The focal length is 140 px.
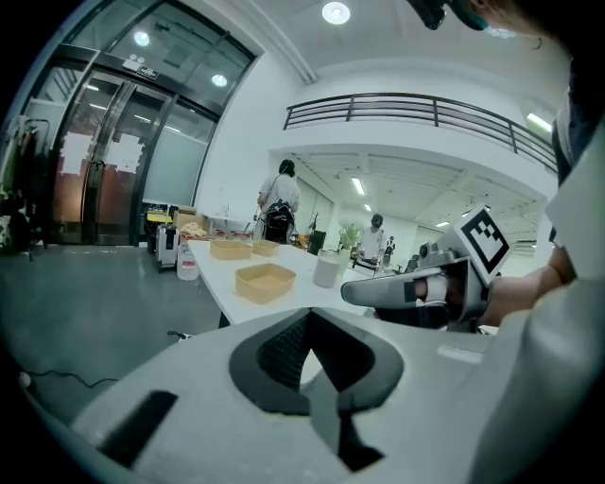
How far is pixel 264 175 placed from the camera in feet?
9.938

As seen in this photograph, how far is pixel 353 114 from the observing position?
2118mm

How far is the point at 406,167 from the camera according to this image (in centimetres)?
246.0

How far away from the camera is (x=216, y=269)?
0.385m

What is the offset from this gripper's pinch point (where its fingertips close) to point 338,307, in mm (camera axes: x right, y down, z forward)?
(79, 140, 256)

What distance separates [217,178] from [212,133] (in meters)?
0.953

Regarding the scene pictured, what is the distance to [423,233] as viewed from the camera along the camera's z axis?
4.821 meters

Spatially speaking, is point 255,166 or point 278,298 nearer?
point 278,298

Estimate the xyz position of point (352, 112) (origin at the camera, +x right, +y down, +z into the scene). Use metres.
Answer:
(0.856, -2.416, 2.135)

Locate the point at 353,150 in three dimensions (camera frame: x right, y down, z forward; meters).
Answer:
(0.800, -1.530, 2.210)

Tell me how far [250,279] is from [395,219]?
6411 mm

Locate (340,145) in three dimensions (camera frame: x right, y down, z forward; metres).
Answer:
(0.568, -1.582, 2.144)

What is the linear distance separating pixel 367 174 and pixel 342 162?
2.198ft

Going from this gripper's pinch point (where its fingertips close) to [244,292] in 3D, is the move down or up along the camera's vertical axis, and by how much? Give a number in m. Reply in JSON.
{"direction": "down", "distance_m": 0.072}

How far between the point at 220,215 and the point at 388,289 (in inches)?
106.87

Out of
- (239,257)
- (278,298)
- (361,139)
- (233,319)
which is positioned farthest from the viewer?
(361,139)

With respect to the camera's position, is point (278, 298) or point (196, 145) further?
point (196, 145)

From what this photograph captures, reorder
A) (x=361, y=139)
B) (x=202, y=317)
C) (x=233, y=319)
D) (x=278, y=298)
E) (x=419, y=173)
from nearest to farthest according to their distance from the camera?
(x=233, y=319), (x=278, y=298), (x=202, y=317), (x=361, y=139), (x=419, y=173)

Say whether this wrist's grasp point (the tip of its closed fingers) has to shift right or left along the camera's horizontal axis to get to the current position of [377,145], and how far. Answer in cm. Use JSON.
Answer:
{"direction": "right", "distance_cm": 105.8}

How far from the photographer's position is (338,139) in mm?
2106

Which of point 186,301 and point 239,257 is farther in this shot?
point 186,301

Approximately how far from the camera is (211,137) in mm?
2064

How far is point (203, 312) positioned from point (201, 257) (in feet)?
3.456

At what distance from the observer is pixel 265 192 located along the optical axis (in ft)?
4.991

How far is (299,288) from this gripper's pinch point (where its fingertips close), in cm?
34.0

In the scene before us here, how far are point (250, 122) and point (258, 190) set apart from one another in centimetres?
146.6

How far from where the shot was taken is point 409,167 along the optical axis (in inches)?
94.28
